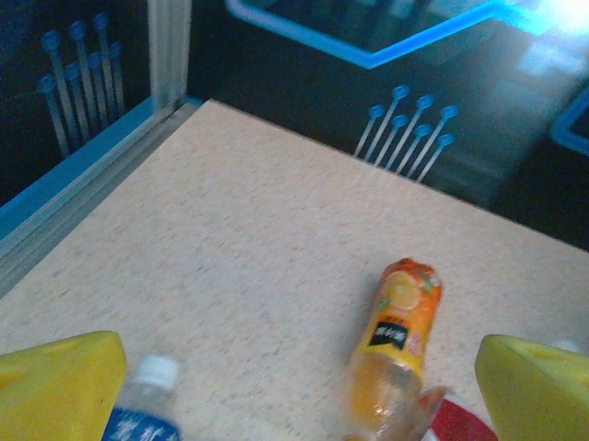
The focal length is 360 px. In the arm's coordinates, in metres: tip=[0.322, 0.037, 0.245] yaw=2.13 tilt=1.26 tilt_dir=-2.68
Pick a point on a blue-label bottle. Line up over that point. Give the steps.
Blue-label bottle: pixel (145, 406)
Going straight down, the gripper lands: below the image
Error right in the image ≈ -0.050 m
Error up in the image ≈ 0.033 m
Image right, in the arm's axes = (cos(yaw), sin(yaw)) = (cos(2.13), sin(2.13)) = (-0.531, 0.848)
Image up, in the arm's axes = (-sin(yaw), cos(yaw)) = (-0.848, -0.531)
Move = error right × image right + error up × image up = -0.050 × (-0.531, 0.848) + 0.033 × (-0.848, -0.531) = (-0.001, -0.060) m
Goal = tip + move = (0.322, 0.037) + (-0.001, -0.060) = (0.321, -0.023) m
Distance to move = √((-0.001)² + (-0.060)²) = 0.060 m
Lined up before the move (within 0.02 m)? 0.060 ≥ 0.02, so no
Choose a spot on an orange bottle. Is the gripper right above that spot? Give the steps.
Orange bottle: pixel (397, 336)
Going straight down, the gripper lands: below the image
Error right in the image ≈ 0.140 m
Error up in the image ≈ 0.106 m
Image right, in the arm's axes = (cos(yaw), sin(yaw)) = (cos(2.13), sin(2.13)) = (-0.531, 0.848)
Image up, in the arm's axes = (-sin(yaw), cos(yaw)) = (-0.848, -0.531)
Move = error right × image right + error up × image up = 0.140 × (-0.531, 0.848) + 0.106 × (-0.848, -0.531) = (-0.164, 0.062) m
Goal = tip + move = (0.322, 0.037) + (-0.164, 0.062) = (0.158, 0.099) m
Distance to move = √((-0.164)² + 0.062²) = 0.175 m
Lined up (within 0.02 m)? 0.175 ≥ 0.02, so no
